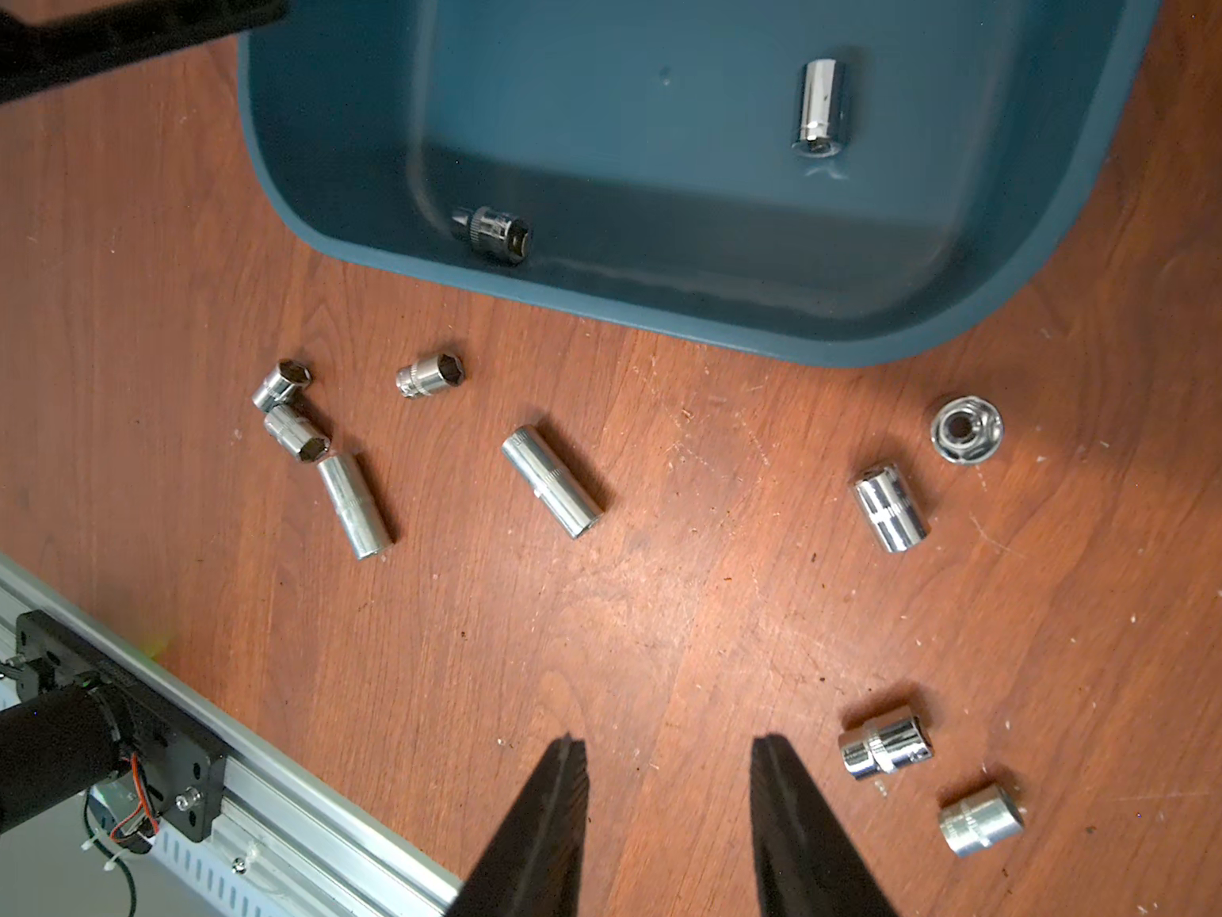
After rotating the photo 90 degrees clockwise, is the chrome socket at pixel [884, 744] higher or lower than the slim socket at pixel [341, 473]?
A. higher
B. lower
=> B. lower
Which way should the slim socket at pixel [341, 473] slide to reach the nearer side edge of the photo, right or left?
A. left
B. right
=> A. left
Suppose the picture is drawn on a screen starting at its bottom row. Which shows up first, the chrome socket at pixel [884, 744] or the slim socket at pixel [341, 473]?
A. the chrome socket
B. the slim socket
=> A. the chrome socket
